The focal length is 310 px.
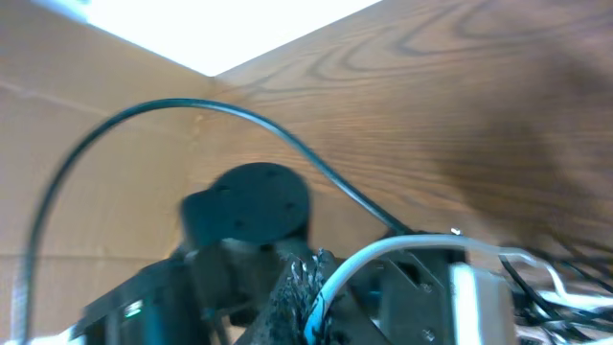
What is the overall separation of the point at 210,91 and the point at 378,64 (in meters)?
0.657

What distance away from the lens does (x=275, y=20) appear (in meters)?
0.659

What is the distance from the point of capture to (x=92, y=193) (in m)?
0.826

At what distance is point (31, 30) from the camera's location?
739 mm

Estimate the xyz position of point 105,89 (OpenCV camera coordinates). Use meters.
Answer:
(-0.538, -0.222, 0.839)

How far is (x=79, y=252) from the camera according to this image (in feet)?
2.664

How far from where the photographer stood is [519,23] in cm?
36.2

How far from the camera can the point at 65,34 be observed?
780 mm

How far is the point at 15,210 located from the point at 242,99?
23.64 inches

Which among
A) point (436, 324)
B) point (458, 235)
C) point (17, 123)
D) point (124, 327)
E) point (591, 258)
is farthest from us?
point (17, 123)

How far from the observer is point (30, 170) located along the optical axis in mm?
744

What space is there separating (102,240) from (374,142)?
791 mm

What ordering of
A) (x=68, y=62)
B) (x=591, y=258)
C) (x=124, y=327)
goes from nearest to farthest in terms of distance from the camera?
(x=124, y=327) < (x=591, y=258) < (x=68, y=62)

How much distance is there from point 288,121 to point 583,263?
1.664 ft

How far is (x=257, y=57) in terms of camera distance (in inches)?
32.13

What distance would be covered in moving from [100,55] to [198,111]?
29.8cm

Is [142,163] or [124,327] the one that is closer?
[124,327]

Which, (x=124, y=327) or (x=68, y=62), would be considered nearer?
(x=124, y=327)

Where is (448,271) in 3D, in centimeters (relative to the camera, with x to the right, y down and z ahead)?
(6.6, 4.6, 14.1)

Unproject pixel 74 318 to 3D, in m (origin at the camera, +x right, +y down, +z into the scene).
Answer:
(-0.603, 0.388, 0.810)

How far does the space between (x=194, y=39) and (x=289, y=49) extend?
0.272 meters

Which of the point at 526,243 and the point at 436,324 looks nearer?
the point at 436,324

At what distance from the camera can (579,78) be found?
1.017ft
